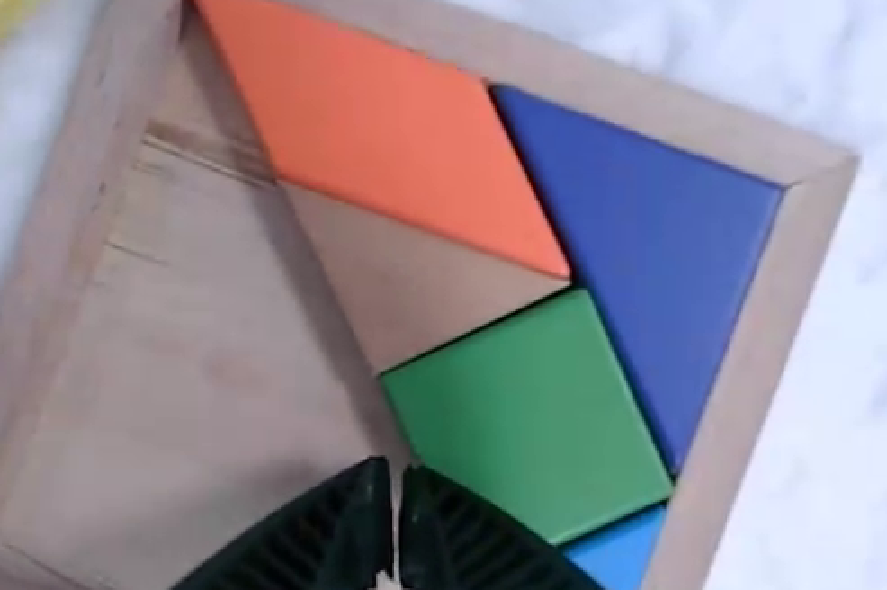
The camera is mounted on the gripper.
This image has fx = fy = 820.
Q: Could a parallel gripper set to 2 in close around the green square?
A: Yes.
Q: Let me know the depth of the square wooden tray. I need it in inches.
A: 5.2
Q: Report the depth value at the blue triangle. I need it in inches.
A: 5.0
